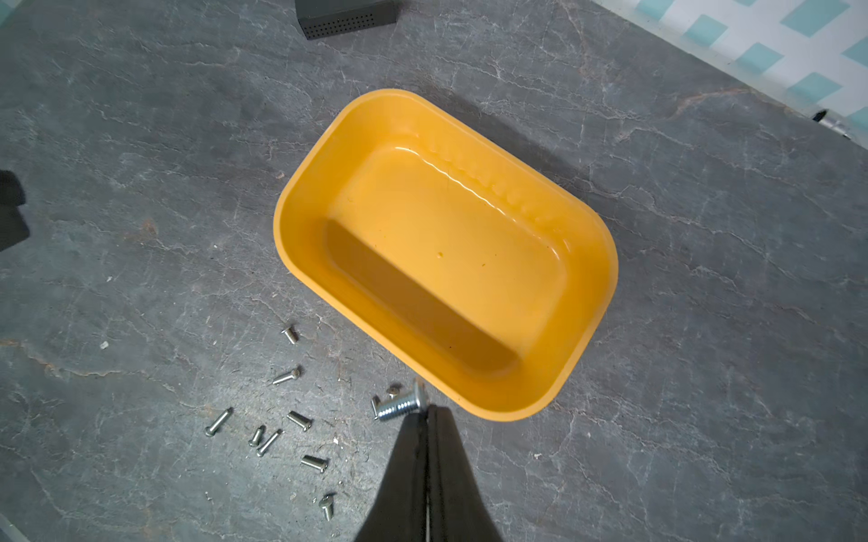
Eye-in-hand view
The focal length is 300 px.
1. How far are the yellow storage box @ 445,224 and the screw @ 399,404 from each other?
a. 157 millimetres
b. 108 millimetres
a
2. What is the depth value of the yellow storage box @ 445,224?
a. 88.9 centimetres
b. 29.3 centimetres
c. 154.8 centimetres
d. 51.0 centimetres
b
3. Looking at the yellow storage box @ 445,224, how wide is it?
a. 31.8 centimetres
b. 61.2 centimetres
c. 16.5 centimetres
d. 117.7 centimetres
c
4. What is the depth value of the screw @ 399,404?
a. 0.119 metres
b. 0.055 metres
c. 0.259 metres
c
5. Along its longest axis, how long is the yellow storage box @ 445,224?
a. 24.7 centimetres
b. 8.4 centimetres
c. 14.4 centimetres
a
